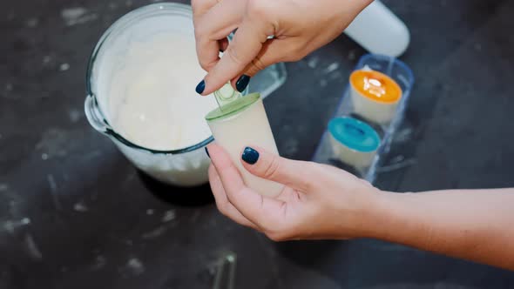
<question>Measure the width of the blender pitcher at (109, 63) from the image.</question>
<answer>17.9 cm, roughly.</answer>
<question>Quick one: is the transparent plastic container at (380, 128) under 10 cm wide? Answer yes or no.</question>
<answer>yes</answer>
<question>How far does the plastic lid at (233, 107) extend at its longest?</question>
<answer>Somewhere around 5.0 cm.</answer>
<question>How far is the blue mold lid at (354, 134) from the transparent plastic container at (380, 128)?</question>
<answer>6.1 cm or so.</answer>
